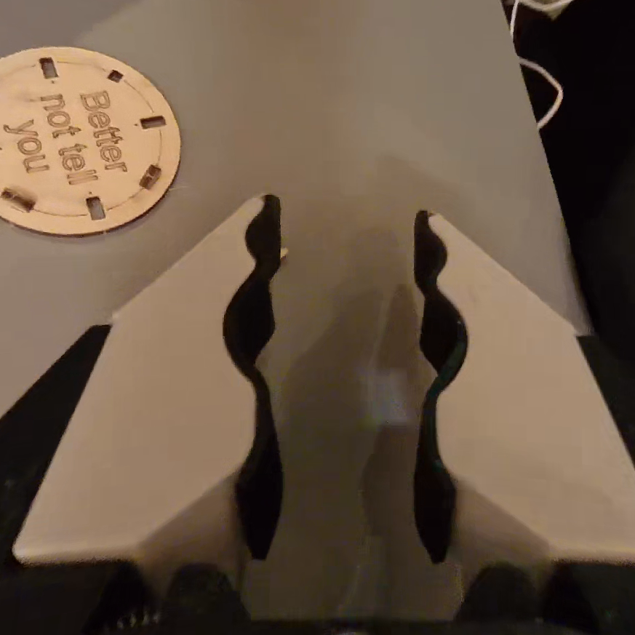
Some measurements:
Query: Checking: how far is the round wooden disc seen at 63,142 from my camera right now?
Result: 150 millimeters.
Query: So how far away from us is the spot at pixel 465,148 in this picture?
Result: 187 millimeters.
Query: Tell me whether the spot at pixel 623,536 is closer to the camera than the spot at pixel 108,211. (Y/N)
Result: Y.
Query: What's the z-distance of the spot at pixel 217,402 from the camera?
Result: 84 millimeters.
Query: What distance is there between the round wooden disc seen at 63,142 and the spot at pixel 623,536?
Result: 147 millimeters.
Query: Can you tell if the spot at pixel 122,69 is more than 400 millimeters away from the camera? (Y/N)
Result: N.
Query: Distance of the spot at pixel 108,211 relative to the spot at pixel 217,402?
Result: 85 millimeters.
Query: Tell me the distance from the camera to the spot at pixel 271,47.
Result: 176 millimeters.
